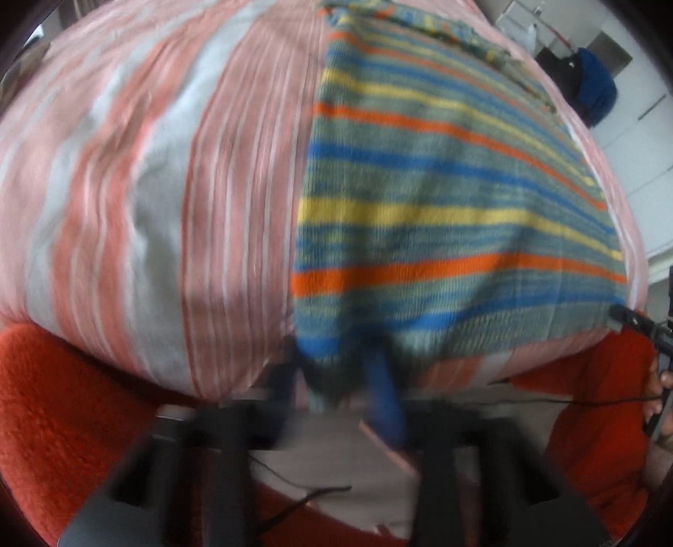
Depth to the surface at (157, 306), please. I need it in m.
0.082 m.
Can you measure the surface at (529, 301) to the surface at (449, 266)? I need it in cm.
5.2 cm.
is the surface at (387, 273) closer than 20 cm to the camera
Yes.
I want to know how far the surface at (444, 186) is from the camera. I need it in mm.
100 mm.
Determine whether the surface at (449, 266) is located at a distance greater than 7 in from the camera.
No.
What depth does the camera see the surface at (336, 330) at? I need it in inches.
3.5 in.
